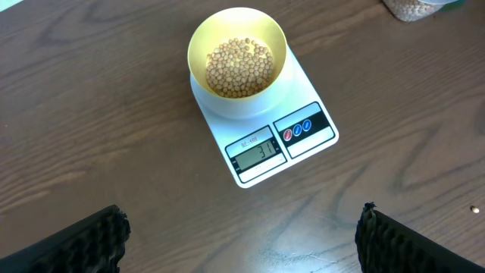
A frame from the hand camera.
The end effector points straight at the small pale yellow-green bowl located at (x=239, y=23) after shifting 0.2 inches left and 2.5 inches up.
To be in line with the white scale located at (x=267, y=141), the fingertips should slide 1.2 inches right.
Moving straight along its axis, the tool tip reaches the level of the white scale after 8.7 inches.
